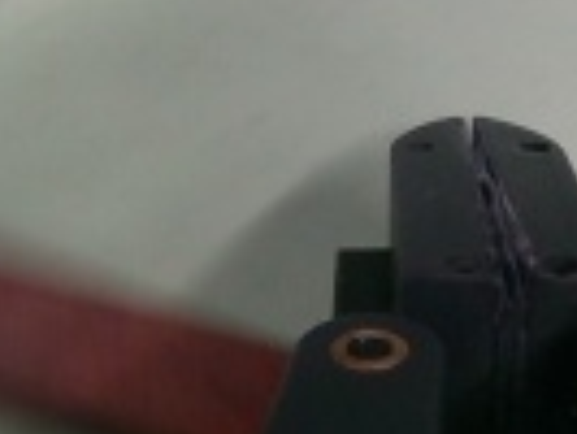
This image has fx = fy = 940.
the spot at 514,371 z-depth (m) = 0.07
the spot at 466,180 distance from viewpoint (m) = 0.09
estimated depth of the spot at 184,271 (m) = 0.11
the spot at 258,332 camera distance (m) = 0.11
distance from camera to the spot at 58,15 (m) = 0.12
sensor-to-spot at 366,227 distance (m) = 0.11
